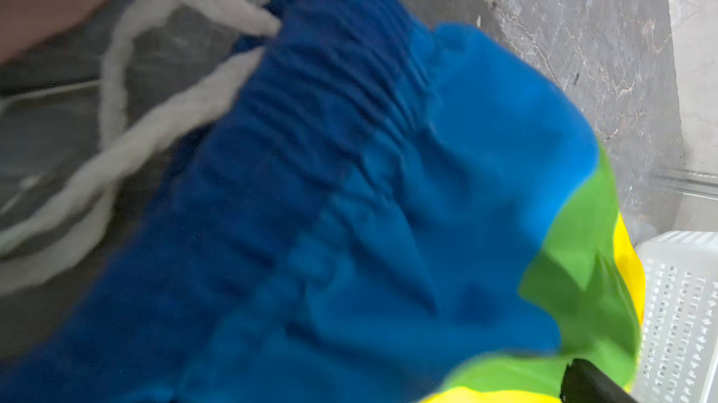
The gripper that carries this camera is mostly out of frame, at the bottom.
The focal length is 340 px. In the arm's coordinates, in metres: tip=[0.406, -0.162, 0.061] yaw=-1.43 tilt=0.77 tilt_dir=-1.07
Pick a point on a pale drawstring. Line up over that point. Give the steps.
Pale drawstring: pixel (176, 121)
Spot straight below the gripper: (312, 319)
Error right in the picture ≈ -0.038 m
Error up in the picture ≈ 0.069 m
Picture right, in the arm's axes = (cos(yaw), sin(yaw)) = (cos(-1.43), sin(-1.43)) = (0.140, -0.990)
Picture up, in the arm's axes = (-sin(yaw), cos(yaw)) = (0.990, 0.140)
Move = error right × picture right + error up × picture up = -0.038 × (0.140, -0.990) + 0.069 × (0.990, 0.140) = (0.063, 0.047) m
New position = tip + move = (0.406, -0.162) + (0.063, 0.047) = (0.469, -0.115) m
Length of the move = √(0.063² + 0.047²) = 0.079 m
Lined up to begin with (within 0.02 m)? 0.079 ≥ 0.02, so no
